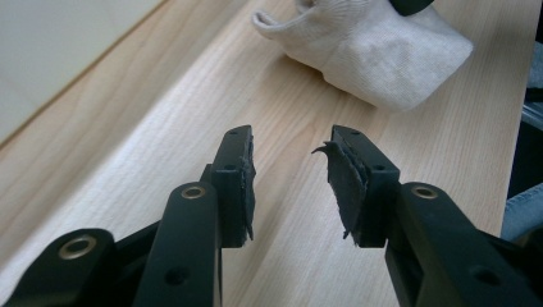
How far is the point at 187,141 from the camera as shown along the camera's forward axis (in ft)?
0.484

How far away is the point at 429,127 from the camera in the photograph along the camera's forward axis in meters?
0.174

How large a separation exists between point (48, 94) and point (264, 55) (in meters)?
0.118

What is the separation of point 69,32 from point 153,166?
0.239 ft

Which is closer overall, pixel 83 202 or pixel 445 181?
pixel 83 202

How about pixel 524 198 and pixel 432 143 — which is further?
pixel 524 198

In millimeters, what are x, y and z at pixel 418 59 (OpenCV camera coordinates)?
(68, -44, 128)

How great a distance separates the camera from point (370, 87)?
0.137 metres

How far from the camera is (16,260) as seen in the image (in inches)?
4.61

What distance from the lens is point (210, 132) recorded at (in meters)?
0.151

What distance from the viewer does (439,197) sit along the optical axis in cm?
6.9

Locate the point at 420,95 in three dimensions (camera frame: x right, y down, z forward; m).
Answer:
(0.072, -0.028, 0.134)

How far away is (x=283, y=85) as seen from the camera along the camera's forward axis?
0.170m

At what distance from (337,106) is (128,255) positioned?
0.138 metres

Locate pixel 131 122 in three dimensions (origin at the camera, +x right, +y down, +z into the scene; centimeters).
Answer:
(-7.4, -1.7, 14.7)

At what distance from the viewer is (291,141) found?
156 mm

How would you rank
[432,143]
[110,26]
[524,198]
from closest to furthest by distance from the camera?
[110,26], [432,143], [524,198]

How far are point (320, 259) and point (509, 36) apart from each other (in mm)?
232

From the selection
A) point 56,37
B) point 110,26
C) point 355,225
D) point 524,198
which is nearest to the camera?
point 355,225

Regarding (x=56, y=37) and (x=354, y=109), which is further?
(x=354, y=109)

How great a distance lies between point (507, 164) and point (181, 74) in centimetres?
20.8

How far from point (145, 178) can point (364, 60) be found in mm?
120

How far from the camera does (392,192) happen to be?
0.248ft
